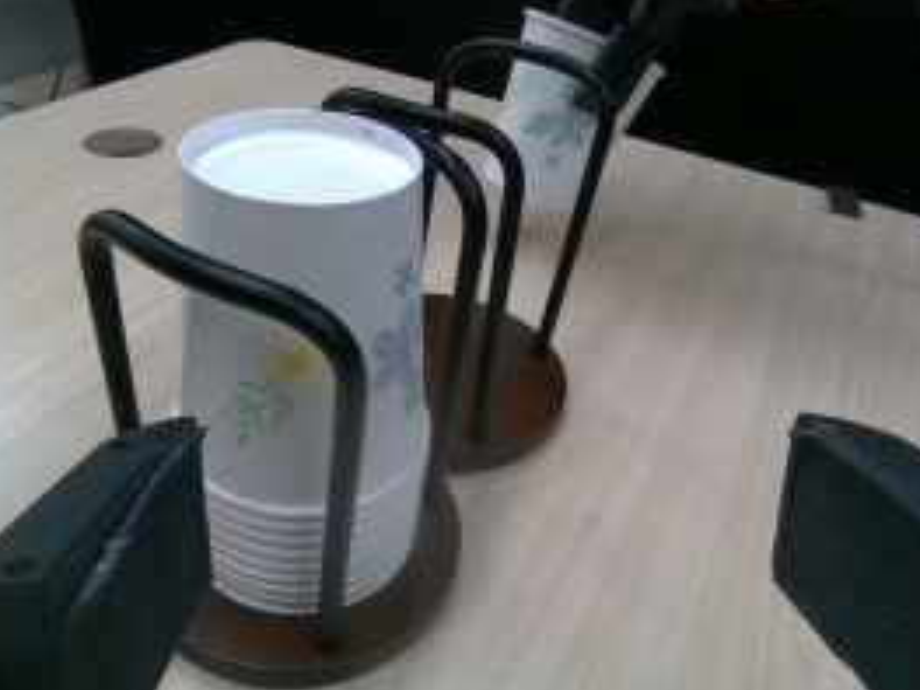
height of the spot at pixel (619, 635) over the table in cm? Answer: 0.0
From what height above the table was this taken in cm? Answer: 20.4
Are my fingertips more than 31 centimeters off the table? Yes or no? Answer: no
